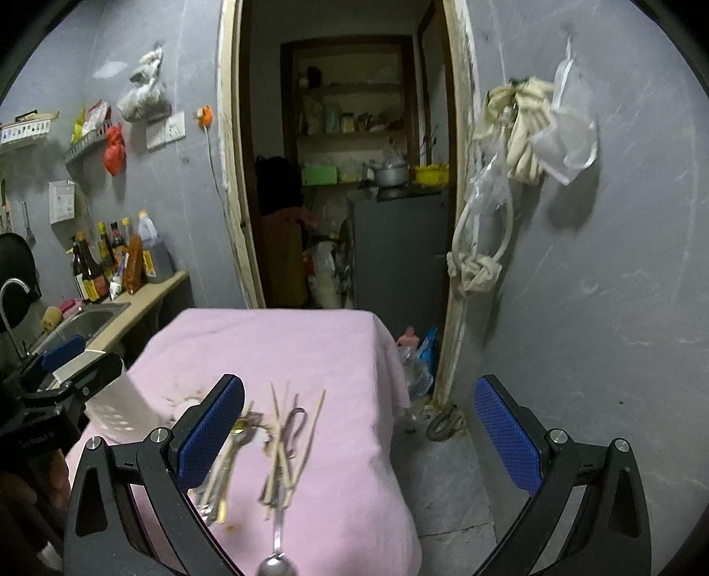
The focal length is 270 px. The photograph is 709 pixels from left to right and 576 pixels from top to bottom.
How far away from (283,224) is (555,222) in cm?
148.3

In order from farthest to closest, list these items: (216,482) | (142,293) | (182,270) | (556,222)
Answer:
1. (182,270)
2. (142,293)
3. (556,222)
4. (216,482)

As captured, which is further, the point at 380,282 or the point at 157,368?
the point at 380,282

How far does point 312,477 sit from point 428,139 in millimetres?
1863

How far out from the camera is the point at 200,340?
0.46m

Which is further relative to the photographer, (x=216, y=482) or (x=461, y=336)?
(x=461, y=336)

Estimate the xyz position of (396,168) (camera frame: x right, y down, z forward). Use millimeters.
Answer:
(209, -676, 1285)

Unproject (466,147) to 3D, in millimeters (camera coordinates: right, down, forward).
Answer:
(322, -441, 660)

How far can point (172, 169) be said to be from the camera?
659 mm

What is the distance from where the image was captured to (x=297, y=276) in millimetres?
1761

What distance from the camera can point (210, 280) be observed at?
0.85m

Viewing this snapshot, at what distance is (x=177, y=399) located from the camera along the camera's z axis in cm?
33.9

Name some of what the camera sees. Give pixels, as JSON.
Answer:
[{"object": "long-handled spoon", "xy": [276, 563]}]

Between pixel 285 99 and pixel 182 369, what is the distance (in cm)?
193.0

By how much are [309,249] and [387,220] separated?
808 millimetres

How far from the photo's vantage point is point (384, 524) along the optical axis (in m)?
0.21

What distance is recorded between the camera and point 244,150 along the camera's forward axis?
2.383 ft

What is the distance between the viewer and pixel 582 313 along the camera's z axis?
15.93 inches
